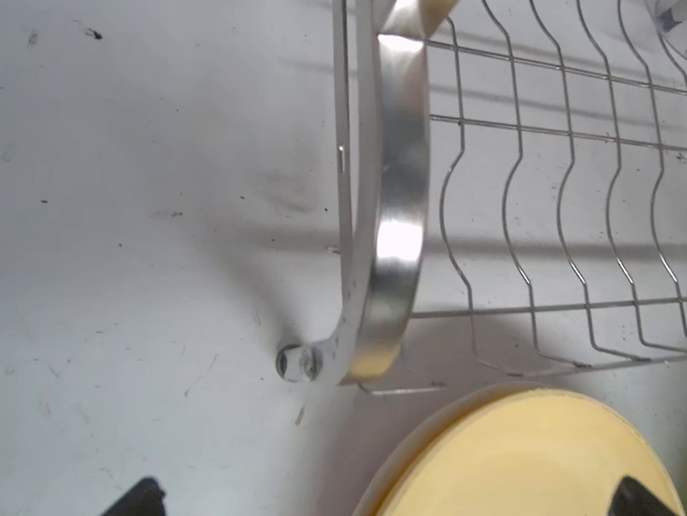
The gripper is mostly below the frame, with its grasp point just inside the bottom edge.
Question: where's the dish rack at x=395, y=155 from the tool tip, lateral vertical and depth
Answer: Go 0.003 m right, 0.058 m up and 0.032 m forward.

